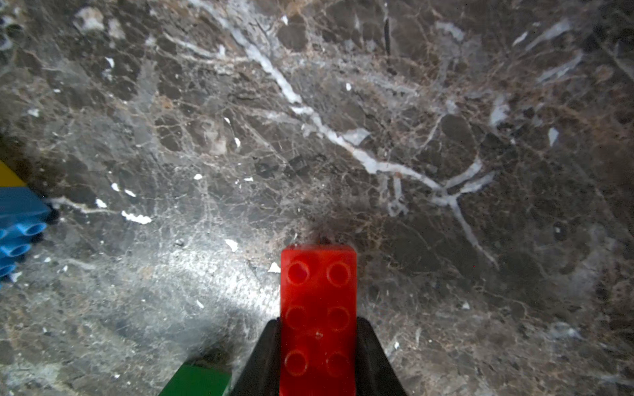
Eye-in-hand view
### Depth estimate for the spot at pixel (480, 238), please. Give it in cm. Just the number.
12

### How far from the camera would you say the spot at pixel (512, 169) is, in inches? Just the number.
5

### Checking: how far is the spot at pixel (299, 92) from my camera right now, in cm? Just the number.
12

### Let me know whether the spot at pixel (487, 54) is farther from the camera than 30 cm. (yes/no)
No.

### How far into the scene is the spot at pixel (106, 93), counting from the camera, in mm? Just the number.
124

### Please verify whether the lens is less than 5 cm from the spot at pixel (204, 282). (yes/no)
No.

